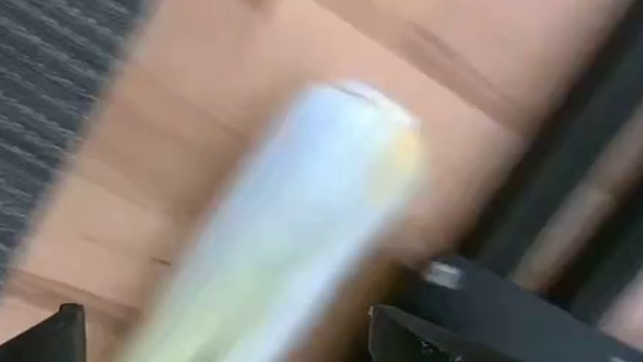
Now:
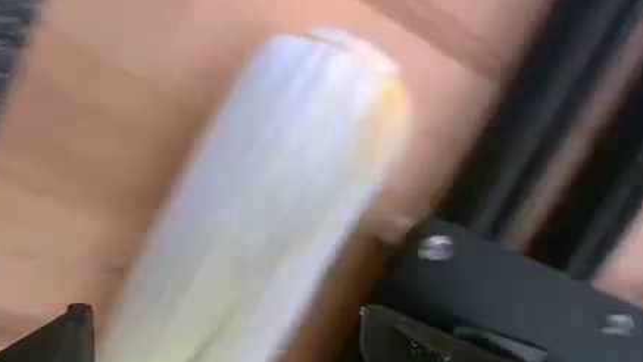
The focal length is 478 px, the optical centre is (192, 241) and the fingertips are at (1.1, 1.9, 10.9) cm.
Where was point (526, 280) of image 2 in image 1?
[533, 317]
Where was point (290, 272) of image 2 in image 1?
[307, 282]
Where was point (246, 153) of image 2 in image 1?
[278, 177]
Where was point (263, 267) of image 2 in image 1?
[283, 274]
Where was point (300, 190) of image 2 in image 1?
[320, 215]
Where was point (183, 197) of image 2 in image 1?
[223, 209]
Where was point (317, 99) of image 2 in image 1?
[340, 142]
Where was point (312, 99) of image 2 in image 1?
[336, 142]
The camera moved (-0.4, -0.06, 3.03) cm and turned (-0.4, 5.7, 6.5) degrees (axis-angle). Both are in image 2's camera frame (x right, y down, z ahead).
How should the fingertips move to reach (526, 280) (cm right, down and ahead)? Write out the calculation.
In image 1: (533, 317)
Lens distortion: small
Corrected for the turn = (533, 317) rotated by (0.4, -5.7, -6.5) degrees = (471, 275)
Parallax in x = 471 - 526 = -55 px
Pixels from centre = 471 - 192 = 279 px
Depth = (focal length * move right - pixels from centre * move ahead) / parallax = (478 * (-0.4) - 279 * 3.03) / (-55) = (-191.2 - 845.37) / (-55) = -1036.57 / (-55) = 18.8 cm
Right of the camera ~ 13.3 cm
Down from the camera ~ 1.6 cm
From the fingertips = (right, down, depth) - fingertips = (13.3, 1.6, 18.8) - (1.1, 1.9, 10.9) = (12.2, -0.3, 7.9) cm
Is that point where the fingertips would close? no
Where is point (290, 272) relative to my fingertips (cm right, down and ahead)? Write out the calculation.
In image 1: (307, 282)
Lens distortion: small
Corrected for the turn = (307, 282) rotated by (0.4, -5.7, -6.5) degrees = (261, 268)
Parallax in x = 261 - 290 = -29 px
Pixels from centre = 261 - 192 = 69 px
Depth = (focal length * move right - pixels from centre * move ahead) / parallax = (478 * (-0.4) - 69 * 3.03) / (-29) = (-191.2 - 209.07) / (-29) = -400.27 / (-29) = 13.8 cm
Right of the camera = (x - centre x) * depth / focal length = (290 - 192) * 13.8 / 478 = 2.8 cm
Down from the camera = (y - centre y) * depth / focal length = (272 - 241) * 13.8 / 478 = 0.9 cm
From the fingertips = (right, down, depth) - fingertips = (2.8, 0.9, 13.8) - (1.1, 1.9, 10.9) = (1.7, -1.0, 2.9) cm
Is that point where the fingertips would close? no
